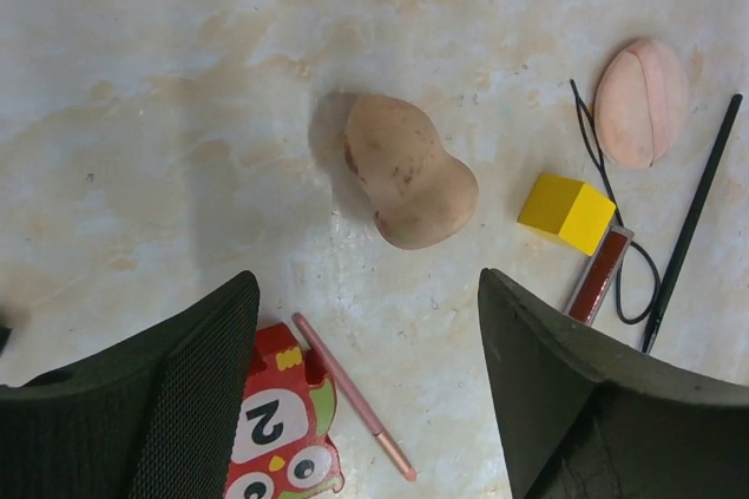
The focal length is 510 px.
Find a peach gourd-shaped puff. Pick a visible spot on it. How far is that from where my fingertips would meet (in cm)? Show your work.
Where the fingertips would meet: pixel (368, 282), depth ≈ 14.9 cm
Peach gourd-shaped puff: pixel (409, 171), depth ≈ 17.6 cm
Forward = object depth − fingertip depth = 17.6 − 14.9 = 2.7 cm
Right of the fingertips ≈ 1.4 cm
Down from the fingertips ≈ -3.5 cm
Straight-line distance = √(forward² + right² + down²) = √(2.7² + 1.4² + (-3.5)²) = 4.6 cm
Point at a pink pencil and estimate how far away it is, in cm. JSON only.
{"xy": [353, 395], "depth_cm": 21.1}
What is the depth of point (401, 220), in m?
0.183
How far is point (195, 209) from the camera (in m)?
0.169
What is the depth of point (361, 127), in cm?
17.2
